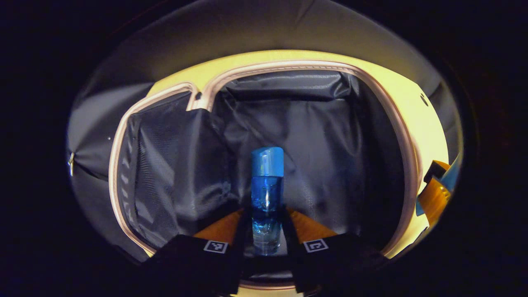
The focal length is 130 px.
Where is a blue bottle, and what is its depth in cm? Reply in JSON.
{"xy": [266, 156], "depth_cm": 12.3}
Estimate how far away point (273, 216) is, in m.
0.115
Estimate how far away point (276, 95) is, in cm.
16.1
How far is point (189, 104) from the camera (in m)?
0.131
